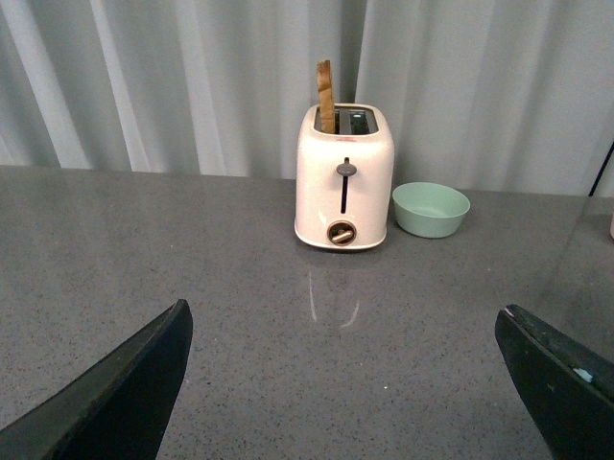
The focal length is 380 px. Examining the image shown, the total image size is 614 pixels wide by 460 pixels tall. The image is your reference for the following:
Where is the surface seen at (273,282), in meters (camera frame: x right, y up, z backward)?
(-0.043, -0.061, -0.499)

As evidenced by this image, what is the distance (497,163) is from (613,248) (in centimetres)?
24.3

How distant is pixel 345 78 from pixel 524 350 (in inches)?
25.79

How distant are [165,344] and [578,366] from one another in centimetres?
8.5

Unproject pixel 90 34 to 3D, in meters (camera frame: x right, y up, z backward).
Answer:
(-0.379, 0.354, -0.665)

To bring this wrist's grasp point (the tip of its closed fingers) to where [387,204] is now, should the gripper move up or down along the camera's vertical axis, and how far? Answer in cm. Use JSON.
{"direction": "up", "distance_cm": 6.4}

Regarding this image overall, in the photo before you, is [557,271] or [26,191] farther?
[26,191]

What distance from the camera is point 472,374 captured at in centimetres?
37.8

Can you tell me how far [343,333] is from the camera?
422 millimetres

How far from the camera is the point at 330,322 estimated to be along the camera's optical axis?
438mm

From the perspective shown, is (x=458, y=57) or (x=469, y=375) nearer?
(x=469, y=375)

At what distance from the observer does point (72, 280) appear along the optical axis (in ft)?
1.644

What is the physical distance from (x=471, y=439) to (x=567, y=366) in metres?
0.298

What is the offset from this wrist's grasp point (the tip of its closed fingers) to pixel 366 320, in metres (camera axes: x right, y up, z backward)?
(0.059, -0.077, -0.340)

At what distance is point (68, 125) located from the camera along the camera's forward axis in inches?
29.82

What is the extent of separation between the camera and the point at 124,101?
2.310ft

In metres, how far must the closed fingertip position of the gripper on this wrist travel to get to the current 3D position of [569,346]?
0.051

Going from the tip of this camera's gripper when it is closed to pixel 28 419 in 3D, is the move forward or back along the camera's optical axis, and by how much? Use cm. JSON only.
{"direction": "back", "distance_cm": 4.0}

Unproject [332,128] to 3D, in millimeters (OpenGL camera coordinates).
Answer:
(36, 147, -529)

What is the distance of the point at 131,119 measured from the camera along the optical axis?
72.4 centimetres

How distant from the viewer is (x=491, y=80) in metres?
0.648

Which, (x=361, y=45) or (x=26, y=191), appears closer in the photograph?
(x=361, y=45)

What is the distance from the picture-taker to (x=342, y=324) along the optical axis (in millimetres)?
435

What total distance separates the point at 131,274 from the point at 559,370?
0.521 metres

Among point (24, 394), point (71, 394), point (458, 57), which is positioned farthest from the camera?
point (458, 57)

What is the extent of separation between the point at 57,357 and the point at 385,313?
357 millimetres

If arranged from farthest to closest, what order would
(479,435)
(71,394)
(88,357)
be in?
(88,357) > (479,435) > (71,394)
